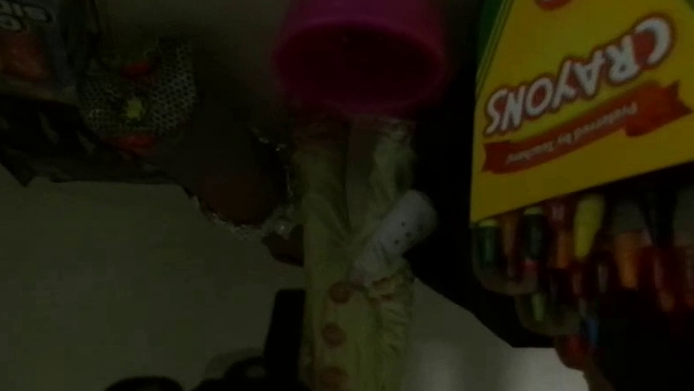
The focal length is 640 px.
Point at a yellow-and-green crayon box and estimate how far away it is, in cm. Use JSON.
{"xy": [642, 78], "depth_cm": 15.7}
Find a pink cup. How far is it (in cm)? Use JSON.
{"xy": [361, 65], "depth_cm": 23.3}
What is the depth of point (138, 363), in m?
0.47
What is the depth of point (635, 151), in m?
0.15
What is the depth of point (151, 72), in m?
0.24
